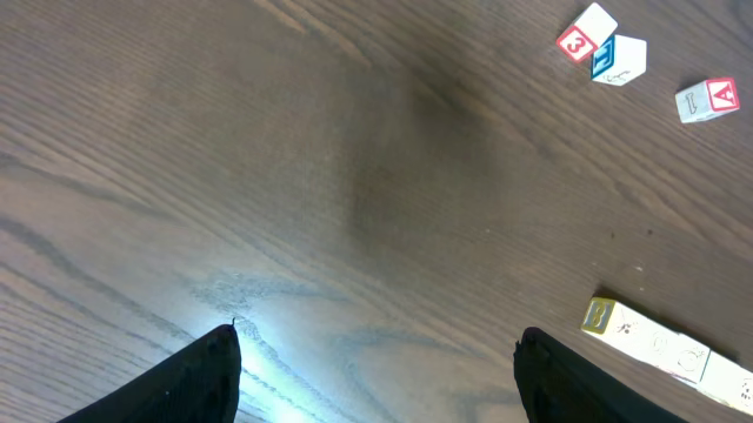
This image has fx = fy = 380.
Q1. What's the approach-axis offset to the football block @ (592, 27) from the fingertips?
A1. About 28.6 centimeters.

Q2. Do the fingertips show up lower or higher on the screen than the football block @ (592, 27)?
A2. Lower.

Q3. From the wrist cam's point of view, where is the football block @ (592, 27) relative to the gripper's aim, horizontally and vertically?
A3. 18.0 centimeters right, 7.2 centimeters up.

